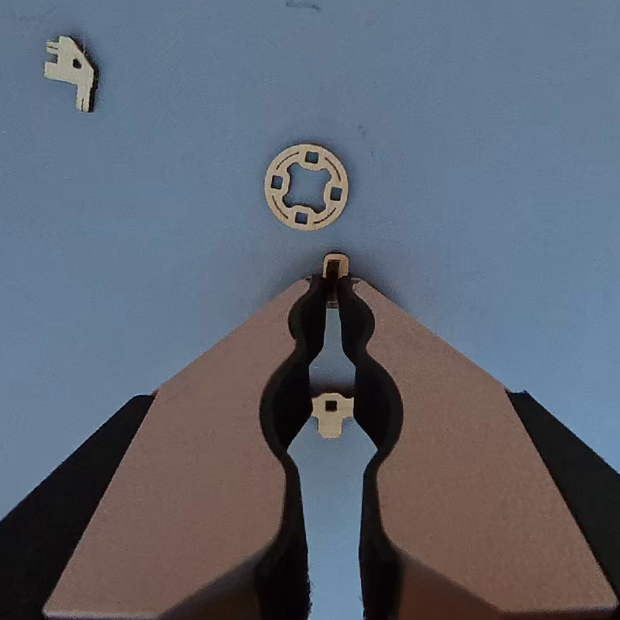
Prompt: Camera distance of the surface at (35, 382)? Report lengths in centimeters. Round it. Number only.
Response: 17

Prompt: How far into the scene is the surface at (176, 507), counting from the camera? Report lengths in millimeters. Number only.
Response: 77

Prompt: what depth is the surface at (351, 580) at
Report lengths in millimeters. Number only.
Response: 185

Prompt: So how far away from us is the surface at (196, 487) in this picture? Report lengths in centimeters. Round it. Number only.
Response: 8

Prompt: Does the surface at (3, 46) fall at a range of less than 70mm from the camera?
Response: no

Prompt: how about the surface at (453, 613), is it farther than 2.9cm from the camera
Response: yes

